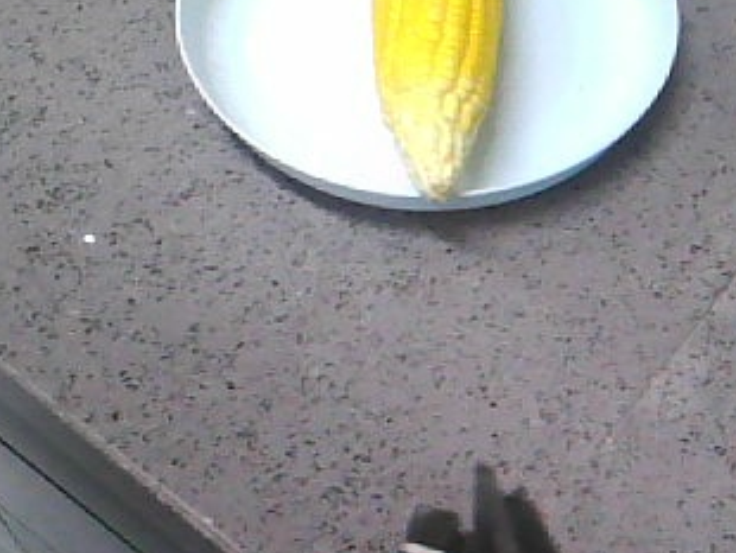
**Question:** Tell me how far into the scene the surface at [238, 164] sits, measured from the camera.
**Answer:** about 41.5 centimetres

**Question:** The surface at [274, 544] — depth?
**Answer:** about 33.6 centimetres

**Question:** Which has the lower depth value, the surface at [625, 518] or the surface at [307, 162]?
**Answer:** the surface at [625, 518]

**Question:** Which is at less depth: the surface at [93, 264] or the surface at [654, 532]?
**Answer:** the surface at [654, 532]

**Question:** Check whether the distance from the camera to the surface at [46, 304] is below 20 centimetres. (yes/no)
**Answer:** no

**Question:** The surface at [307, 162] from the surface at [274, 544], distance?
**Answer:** about 13.6 centimetres

